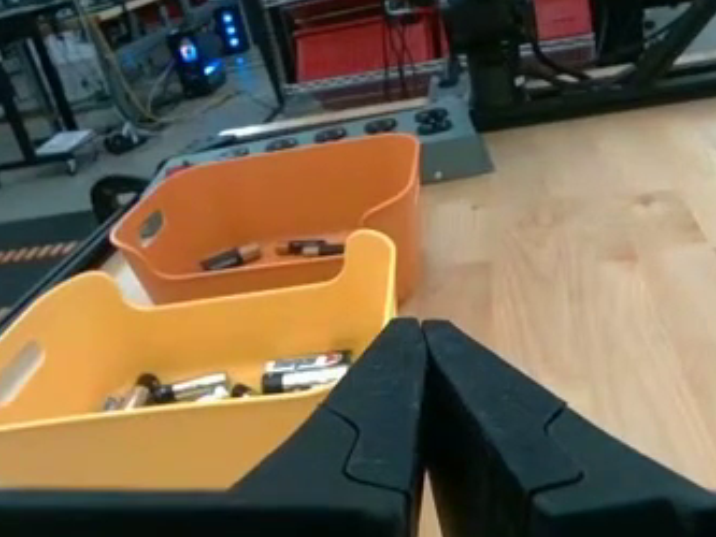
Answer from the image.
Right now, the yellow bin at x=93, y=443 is 22 centimetres from the gripper tips.
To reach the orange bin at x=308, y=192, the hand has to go left.
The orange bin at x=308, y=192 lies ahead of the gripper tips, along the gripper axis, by 43 centimetres.
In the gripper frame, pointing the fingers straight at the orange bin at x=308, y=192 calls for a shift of 6 centimetres to the left and 11 centimetres down.
